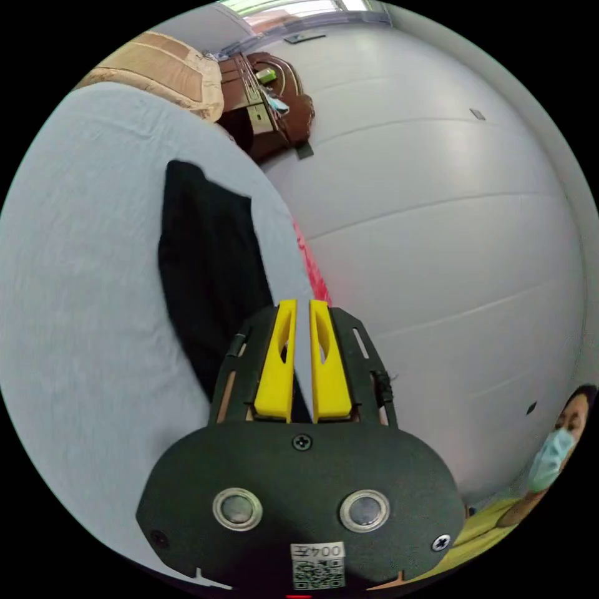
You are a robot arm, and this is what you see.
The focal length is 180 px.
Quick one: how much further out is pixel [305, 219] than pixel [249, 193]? It's 56.7 cm farther away.
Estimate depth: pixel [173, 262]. Depth: 18.6 cm.
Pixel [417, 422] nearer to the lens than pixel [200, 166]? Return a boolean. false
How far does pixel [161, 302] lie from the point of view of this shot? Its depth is about 17.3 cm.
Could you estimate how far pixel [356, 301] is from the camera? Its depth is about 98.5 cm.
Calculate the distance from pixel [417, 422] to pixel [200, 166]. approx 174.0 cm
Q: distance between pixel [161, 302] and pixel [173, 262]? About 5.3 cm.
